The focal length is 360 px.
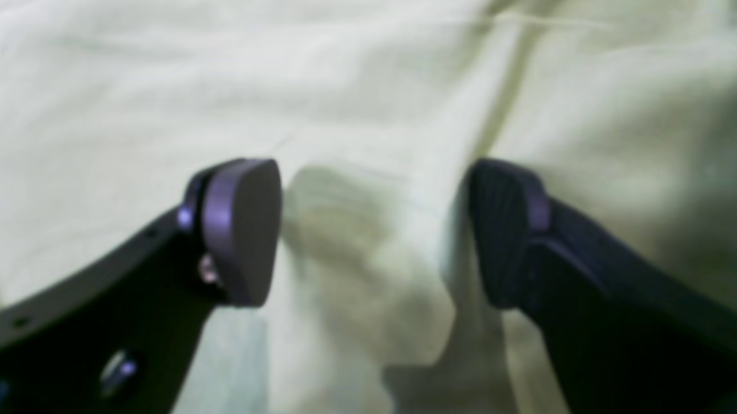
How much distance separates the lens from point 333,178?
0.135 m

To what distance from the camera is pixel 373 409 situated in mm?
132

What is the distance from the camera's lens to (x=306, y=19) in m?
0.139

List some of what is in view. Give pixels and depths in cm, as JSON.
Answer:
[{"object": "cloth", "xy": [344, 68], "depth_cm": 13.4}]

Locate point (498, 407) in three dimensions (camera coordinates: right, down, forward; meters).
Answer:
(0.047, 0.072, 0.126)

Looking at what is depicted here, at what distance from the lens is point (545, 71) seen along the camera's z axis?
12.5 centimetres

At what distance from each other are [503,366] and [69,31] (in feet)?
0.730

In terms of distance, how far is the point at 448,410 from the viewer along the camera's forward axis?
12.8 cm

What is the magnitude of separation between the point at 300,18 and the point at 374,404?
151 mm

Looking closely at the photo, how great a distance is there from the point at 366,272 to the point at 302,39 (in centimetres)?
9.3

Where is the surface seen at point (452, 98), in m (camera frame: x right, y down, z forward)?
(0.031, -0.040, 0.130)

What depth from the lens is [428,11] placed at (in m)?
0.130

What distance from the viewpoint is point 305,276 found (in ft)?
0.448

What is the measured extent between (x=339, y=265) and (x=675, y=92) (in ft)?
0.429

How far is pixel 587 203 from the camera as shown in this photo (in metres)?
0.122
